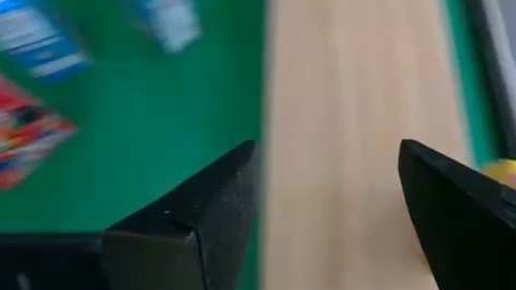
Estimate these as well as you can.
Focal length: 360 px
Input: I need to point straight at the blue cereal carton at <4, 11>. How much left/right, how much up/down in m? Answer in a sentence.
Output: The sideways and vertical offset from the gripper's axis to the blue cereal carton at <4, 11> is 0.230 m left and 0.025 m up.
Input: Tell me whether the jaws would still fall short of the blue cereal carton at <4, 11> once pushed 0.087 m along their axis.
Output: yes
